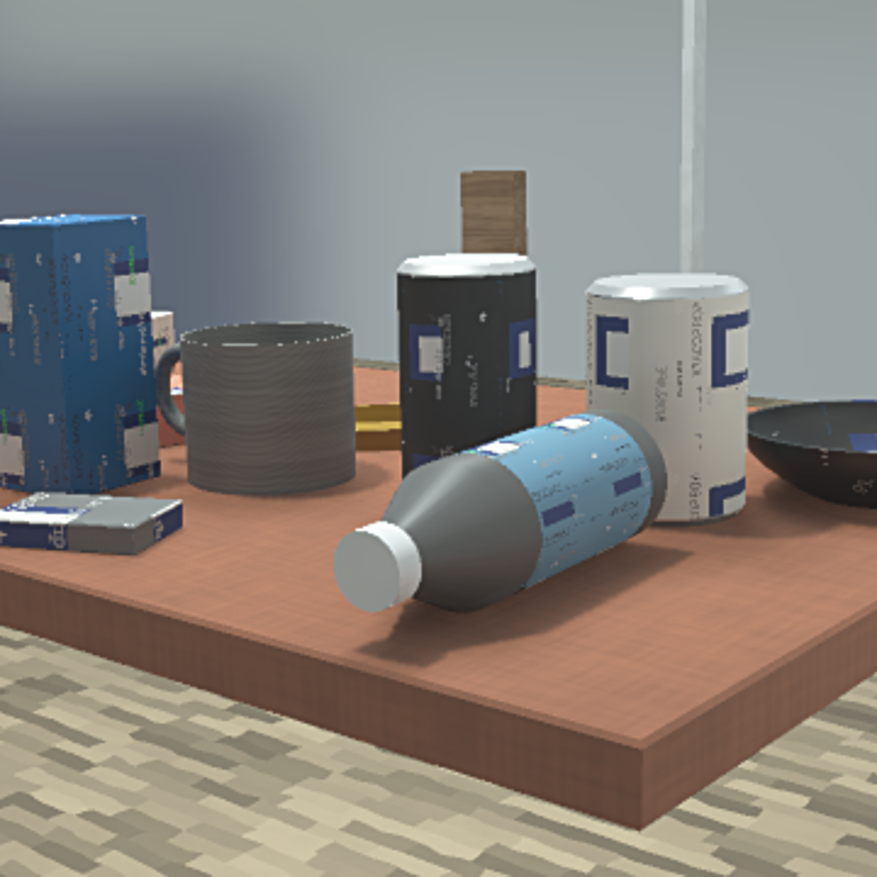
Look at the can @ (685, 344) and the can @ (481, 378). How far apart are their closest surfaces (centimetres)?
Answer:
2.3
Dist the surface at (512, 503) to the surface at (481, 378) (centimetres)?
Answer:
14.3
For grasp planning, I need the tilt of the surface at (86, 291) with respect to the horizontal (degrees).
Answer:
90
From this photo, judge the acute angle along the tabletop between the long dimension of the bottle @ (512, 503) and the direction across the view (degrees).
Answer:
56
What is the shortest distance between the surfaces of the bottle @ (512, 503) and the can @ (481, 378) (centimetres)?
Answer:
2.4
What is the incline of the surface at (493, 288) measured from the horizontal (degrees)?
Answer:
90
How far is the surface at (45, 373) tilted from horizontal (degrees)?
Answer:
90
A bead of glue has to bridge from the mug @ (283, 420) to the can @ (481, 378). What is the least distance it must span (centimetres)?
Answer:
5.3
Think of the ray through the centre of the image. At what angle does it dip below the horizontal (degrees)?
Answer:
12
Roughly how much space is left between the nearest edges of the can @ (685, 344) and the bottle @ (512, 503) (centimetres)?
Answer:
2.5
